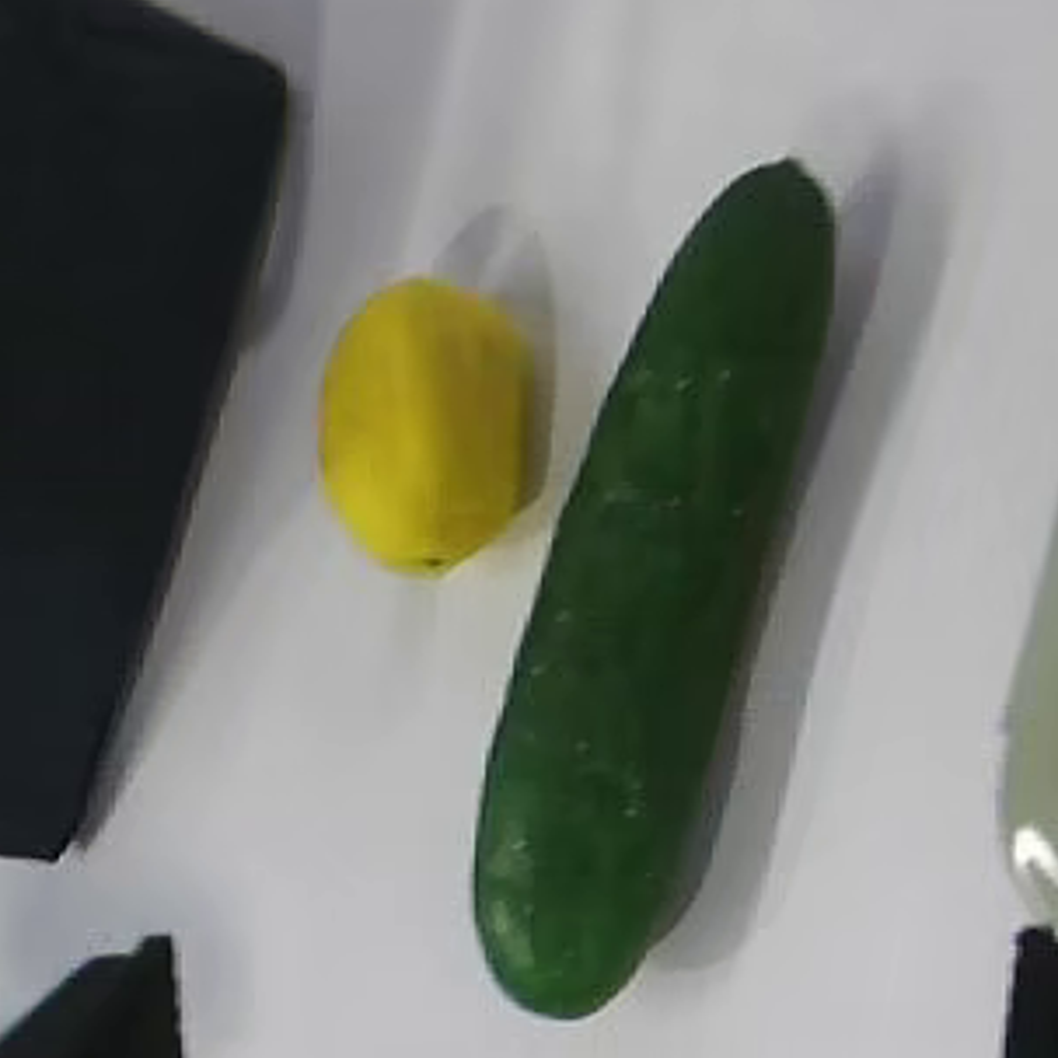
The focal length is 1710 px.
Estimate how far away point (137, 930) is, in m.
0.493
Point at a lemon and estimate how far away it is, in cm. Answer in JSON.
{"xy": [424, 410], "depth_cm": 38.0}
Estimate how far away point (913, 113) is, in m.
0.353
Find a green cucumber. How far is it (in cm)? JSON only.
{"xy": [616, 707], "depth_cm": 33.7}
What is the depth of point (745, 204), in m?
0.334
